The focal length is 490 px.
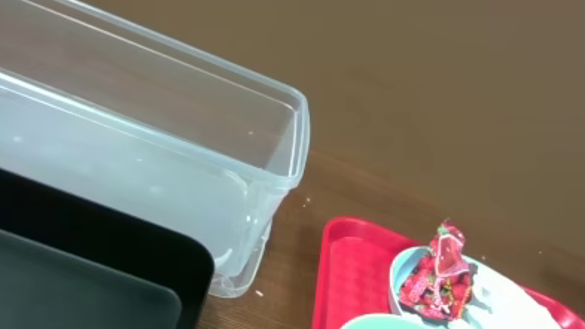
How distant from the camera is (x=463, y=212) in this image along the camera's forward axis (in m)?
0.64

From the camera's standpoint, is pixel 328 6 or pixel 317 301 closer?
pixel 317 301

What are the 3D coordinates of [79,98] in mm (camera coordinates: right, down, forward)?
(-207, -63, 475)

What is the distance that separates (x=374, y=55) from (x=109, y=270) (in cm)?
38.9

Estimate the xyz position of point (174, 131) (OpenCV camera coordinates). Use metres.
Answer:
(-0.117, -0.032, 0.487)

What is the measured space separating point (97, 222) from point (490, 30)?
1.514 feet

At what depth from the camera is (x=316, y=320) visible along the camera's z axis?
1.135ft

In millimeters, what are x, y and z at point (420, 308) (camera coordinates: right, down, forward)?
(105, 119, 388)

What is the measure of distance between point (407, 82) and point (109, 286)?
414mm

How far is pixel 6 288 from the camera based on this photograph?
278 millimetres

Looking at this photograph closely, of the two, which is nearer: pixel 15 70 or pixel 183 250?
pixel 183 250

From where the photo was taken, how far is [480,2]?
53.5cm

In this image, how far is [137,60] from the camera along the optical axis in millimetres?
452

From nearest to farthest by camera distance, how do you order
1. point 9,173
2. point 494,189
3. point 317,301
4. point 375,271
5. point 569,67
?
point 9,173 < point 317,301 < point 375,271 < point 569,67 < point 494,189

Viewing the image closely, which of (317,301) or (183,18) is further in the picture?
(183,18)

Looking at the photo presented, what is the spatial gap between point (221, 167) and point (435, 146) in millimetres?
391

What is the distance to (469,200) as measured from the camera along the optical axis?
0.64 m

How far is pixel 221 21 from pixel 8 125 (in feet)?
1.08

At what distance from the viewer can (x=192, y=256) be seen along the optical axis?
31.1 cm

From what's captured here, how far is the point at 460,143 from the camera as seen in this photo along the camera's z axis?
23.87 inches

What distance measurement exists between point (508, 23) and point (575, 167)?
0.684 ft

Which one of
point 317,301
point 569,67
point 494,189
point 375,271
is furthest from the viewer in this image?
point 494,189

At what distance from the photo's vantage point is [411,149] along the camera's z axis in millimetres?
618
